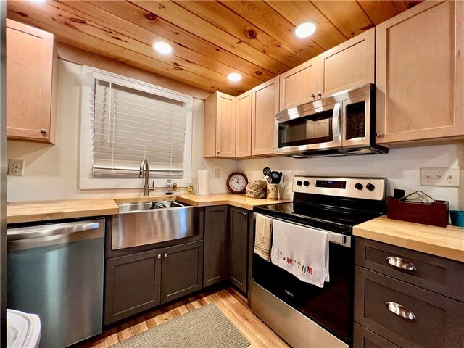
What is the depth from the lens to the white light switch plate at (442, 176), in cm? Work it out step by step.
Opposite edges: (419, 177), (460, 177)
True size parallel to the image plane ≈ 25.7 cm
Size in the image = 460 - 419 = 41 px
Focal length ≈ 190 px
Depth = focal length × true size / size in the image = 190 × 25.7 / 41 = 119.1 cm
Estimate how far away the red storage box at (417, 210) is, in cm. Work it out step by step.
Opposite edges: (386, 210), (449, 214)
True size parallel to the image plane ≈ 36.1 cm
Size in the image = √((449 - 386)² + (214 - 210)²) = 63 px
Depth = focal length × true size / size in the image = 190 × 36.1 / 63 = 108.9 cm
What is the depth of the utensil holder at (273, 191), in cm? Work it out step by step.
Opposite edges: (272, 183), (272, 199)
True size parallel to the image plane ≈ 18.0 cm
Size in the image = 199 - 183 = 16 px
Depth = focal length × true size / size in the image = 190 × 18.0 / 16 = 213.8 cm
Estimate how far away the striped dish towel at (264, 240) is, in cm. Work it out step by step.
Opposite edges: (263, 215), (262, 258)
True size parallel to the image plane ≈ 34.6 cm
Size in the image = √((263 - 262)² + (258 - 215)²) = 43 px
Depth = focal length × true size / size in the image = 190 × 34.6 / 43 = 152.9 cm
